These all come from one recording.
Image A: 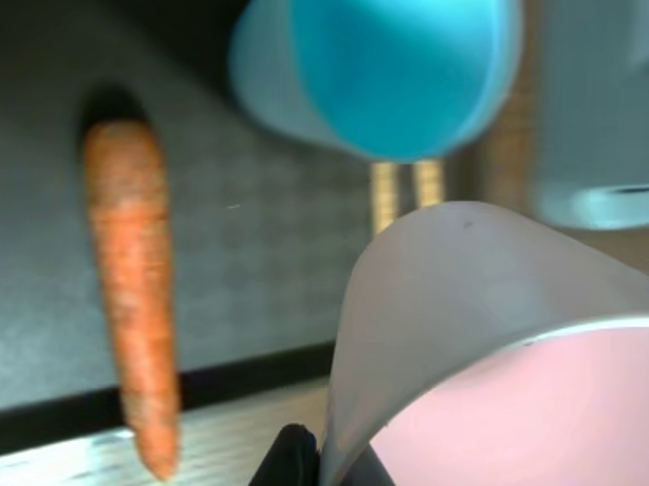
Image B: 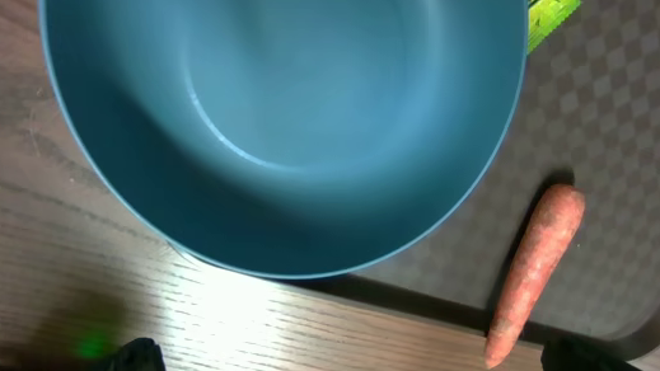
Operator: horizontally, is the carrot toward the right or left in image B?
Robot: Right.
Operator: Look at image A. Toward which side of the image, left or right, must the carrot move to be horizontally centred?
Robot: Right.
